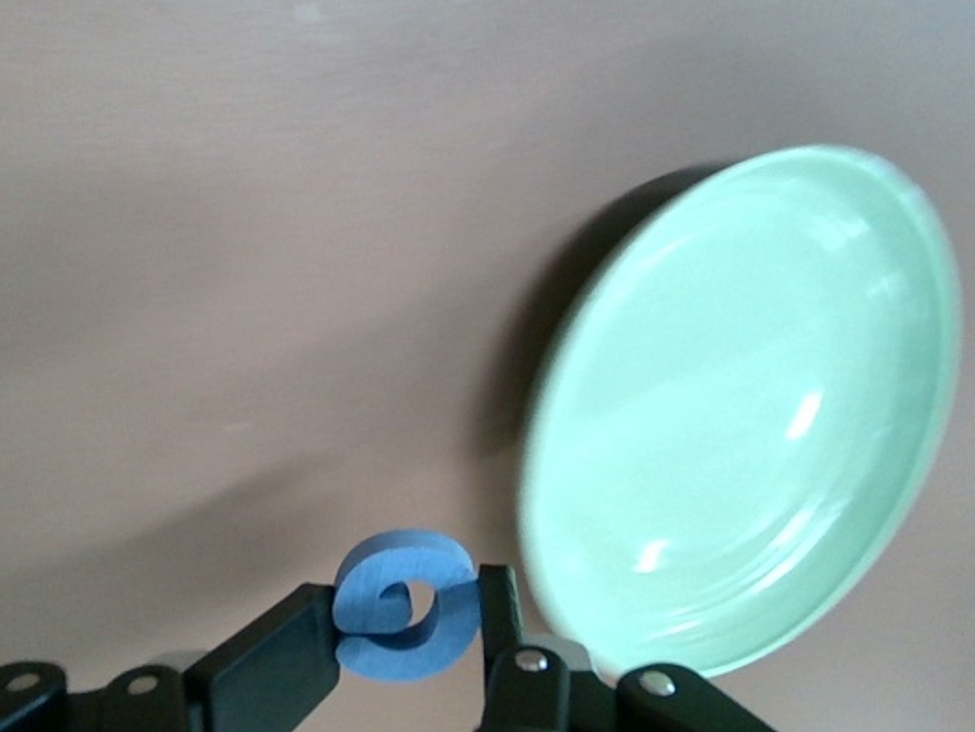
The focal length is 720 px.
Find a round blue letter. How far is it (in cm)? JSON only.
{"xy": [399, 640], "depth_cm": 14.8}
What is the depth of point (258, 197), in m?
0.187
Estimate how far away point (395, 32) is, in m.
0.191
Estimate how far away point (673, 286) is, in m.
0.245
